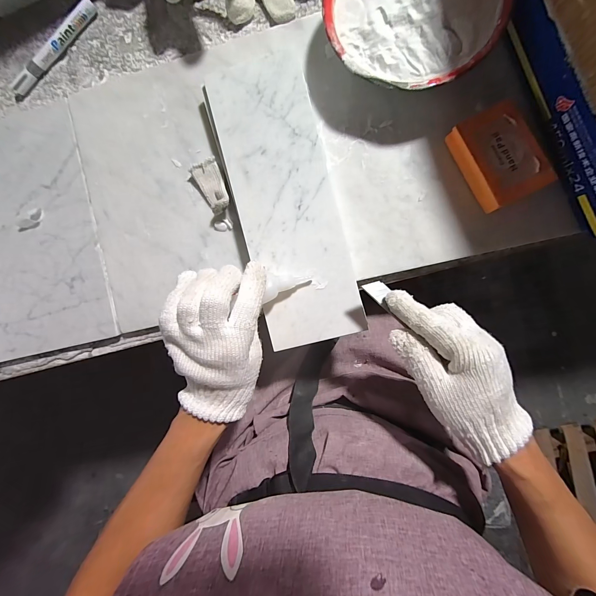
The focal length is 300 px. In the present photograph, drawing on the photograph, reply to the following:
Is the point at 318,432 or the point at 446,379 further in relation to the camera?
the point at 318,432

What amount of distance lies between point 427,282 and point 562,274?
0.413 m

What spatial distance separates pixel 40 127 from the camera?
37.6 cm

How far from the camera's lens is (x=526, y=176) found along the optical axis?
0.286 metres

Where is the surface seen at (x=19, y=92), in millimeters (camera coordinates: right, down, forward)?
(-353, -261, 376)

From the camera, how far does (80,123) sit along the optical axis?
368 millimetres

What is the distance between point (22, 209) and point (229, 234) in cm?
27.2

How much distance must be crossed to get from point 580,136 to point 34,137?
60.1 centimetres

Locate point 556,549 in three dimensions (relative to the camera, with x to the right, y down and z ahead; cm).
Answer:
(19.6, 19.1, 22.5)

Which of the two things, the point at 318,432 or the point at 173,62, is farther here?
the point at 173,62

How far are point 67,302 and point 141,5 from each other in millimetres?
381

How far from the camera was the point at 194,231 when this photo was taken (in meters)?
0.355

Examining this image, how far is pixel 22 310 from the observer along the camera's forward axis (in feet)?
1.250

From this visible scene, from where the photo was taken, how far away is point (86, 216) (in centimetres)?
36.9

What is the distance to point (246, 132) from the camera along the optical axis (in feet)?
1.032

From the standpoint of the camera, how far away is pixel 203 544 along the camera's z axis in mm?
189

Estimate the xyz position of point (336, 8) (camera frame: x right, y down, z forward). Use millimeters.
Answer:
(39, -287, 294)

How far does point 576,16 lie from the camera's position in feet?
0.746

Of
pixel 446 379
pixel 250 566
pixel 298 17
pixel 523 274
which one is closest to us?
pixel 250 566

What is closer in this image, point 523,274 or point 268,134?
point 268,134

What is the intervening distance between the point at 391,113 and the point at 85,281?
412 millimetres

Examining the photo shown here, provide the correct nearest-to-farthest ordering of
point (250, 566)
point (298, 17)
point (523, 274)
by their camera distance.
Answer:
point (250, 566), point (298, 17), point (523, 274)

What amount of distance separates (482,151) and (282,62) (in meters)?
0.222
